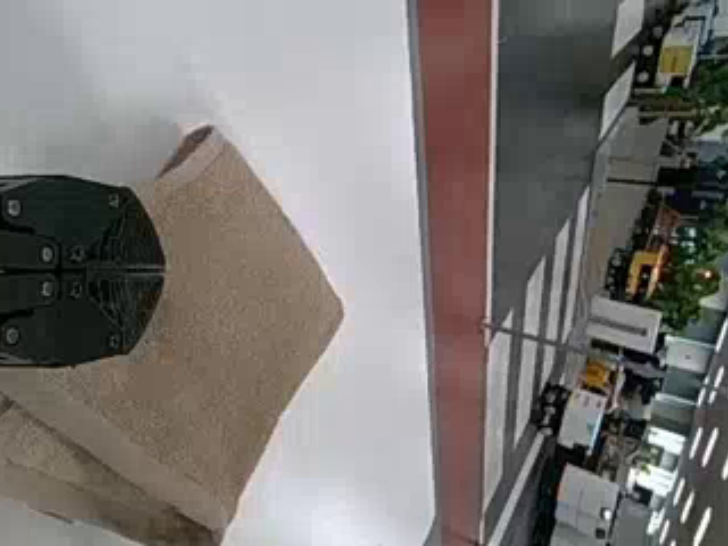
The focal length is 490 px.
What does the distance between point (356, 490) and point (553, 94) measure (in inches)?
166.64

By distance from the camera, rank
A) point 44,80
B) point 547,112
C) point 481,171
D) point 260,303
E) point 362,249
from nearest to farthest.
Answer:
point 44,80 → point 260,303 → point 362,249 → point 481,171 → point 547,112

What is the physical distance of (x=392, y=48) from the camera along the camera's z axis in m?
0.450

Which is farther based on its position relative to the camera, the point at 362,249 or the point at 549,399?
the point at 549,399

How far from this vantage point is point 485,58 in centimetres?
274.2

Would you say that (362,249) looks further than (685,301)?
No

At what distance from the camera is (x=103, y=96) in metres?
0.240

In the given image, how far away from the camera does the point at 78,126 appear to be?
0.766 ft

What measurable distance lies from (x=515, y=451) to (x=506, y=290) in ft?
8.790

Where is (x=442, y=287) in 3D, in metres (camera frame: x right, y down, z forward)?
(0.442, 0.085, 2.866)

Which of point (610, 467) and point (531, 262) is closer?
point (531, 262)

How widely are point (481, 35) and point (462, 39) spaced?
0.776 feet

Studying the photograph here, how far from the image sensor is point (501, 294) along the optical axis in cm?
399.3

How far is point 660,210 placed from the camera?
12.522 m

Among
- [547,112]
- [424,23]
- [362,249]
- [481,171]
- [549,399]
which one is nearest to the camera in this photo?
[362,249]

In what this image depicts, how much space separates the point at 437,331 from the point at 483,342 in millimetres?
992

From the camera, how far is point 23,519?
0.845 feet

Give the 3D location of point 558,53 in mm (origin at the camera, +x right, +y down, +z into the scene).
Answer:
(1519, -1726, 3960)

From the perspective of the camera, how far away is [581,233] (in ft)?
20.827

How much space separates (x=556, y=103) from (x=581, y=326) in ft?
14.336

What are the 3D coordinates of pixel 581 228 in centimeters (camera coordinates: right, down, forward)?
(267.1, -54.8, 628.4)

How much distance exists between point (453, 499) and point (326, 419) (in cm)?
396.3

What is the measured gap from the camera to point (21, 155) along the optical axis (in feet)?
0.703
